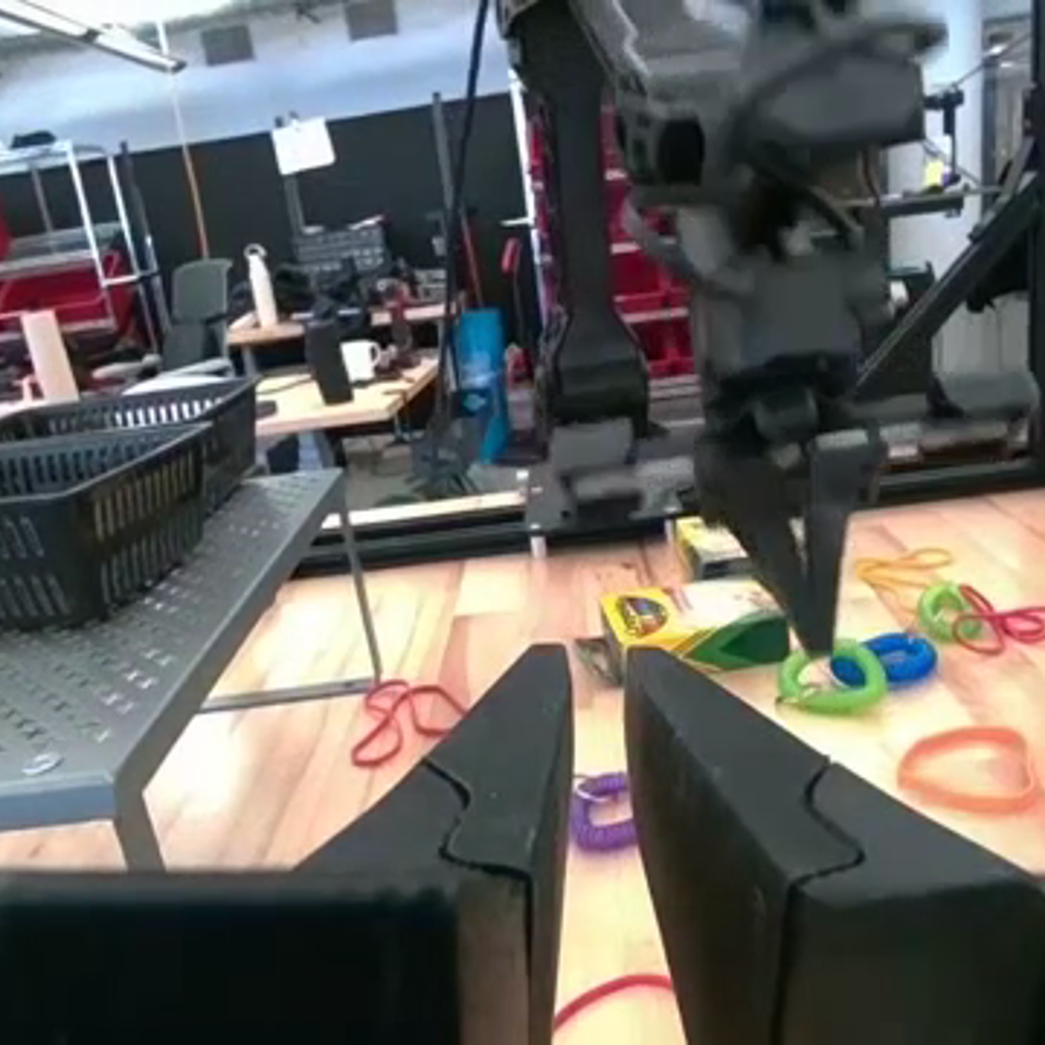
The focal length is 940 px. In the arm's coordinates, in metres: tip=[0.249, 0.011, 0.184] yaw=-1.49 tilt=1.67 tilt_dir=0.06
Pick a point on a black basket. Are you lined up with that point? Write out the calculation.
Black basket: pixel (21, 535)
Where the gripper would land, going straight down: below the image
Offset right in the image: about -0.192 m
Offset up in the image: about 0.223 m
Image right, in the arm's axes = (cos(yaw), sin(yaw)) = (cos(-1.49), sin(-1.49)) = (0.081, -0.997)
Image up, in the arm's axes = (-sin(yaw), cos(yaw)) = (0.997, 0.081)
Move = offset right * image right + offset up * image up = -0.192 * (0.081, -0.997) + 0.223 * (0.997, 0.081) = (0.207, 0.209) m
Goal = tip + move = (0.249, 0.011) + (0.207, 0.209) = (0.456, 0.220) m
Distance to move = sqrt(0.207^2 + 0.209^2) = 0.294 m
Lined up (within 0.02 m)? 0.294 >= 0.02, so no
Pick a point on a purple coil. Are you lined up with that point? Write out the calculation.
Purple coil: pixel (596, 837)
Where the gripper would land, going straight down: below the image
Offset right in the image: about -0.007 m
Offset up in the image: about 0.255 m
Image right, in the arm's axes = (cos(yaw), sin(yaw)) = (cos(-1.49), sin(-1.49)) = (0.081, -0.997)
Image up, in the arm's axes = (-sin(yaw), cos(yaw)) = (0.997, 0.081)
Move = offset right * image right + offset up * image up = -0.007 * (0.081, -0.997) + 0.255 * (0.997, 0.081) = (0.254, 0.028) m
Goal = tip + move = (0.249, 0.011) + (0.254, 0.028) = (0.503, 0.039) m
Distance to move = sqrt(0.254^2 + 0.028^2) = 0.256 m
Lined up (within 0.02 m)? 0.256 >= 0.02, so no
